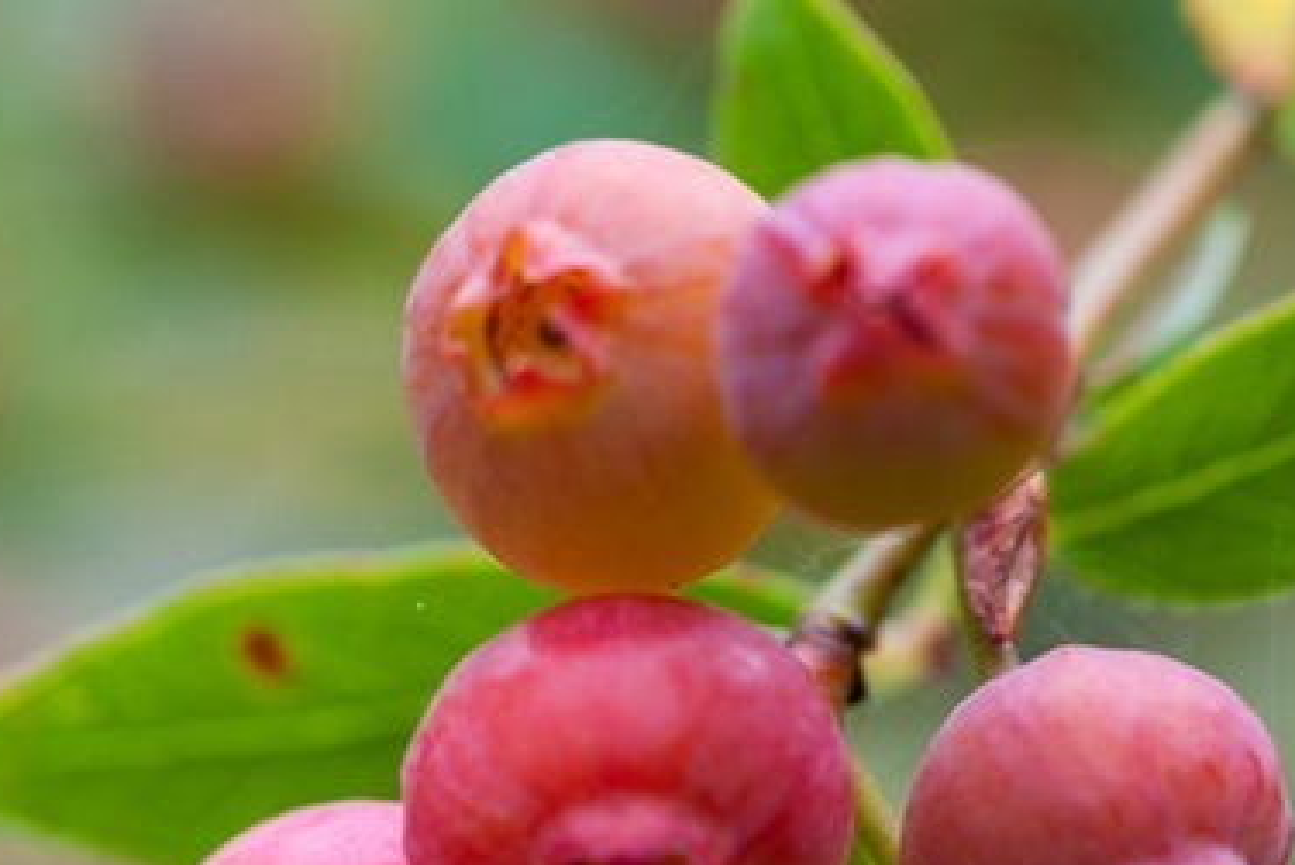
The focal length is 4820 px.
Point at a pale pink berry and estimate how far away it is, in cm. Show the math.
Location: (587, 367)
Endpoints: (573, 143), (597, 587)
Apparent size = sqrt((597 - 573)^2 + (587 - 143)^2) = 445 px
Actual size ≈ 1.0 cm
Distance = focal length * actual size / apparent size = 4820 * 1.0 / 445 = 10.8 cm
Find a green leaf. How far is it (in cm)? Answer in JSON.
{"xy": [229, 701], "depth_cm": 14.2}
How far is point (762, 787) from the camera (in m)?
0.11
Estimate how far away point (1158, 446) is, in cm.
13.5
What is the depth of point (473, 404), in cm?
11.3
